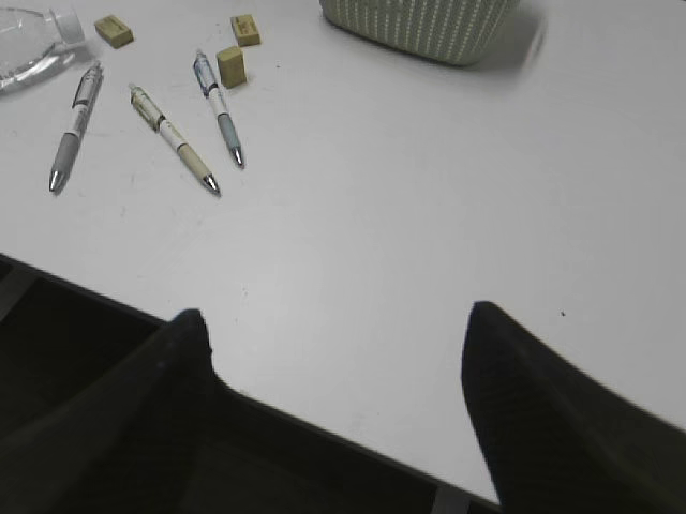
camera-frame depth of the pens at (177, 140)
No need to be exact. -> 44 centimeters
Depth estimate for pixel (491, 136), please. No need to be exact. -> 46 centimeters
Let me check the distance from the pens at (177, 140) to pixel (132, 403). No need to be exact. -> 39 centimeters
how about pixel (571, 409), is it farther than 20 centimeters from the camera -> no
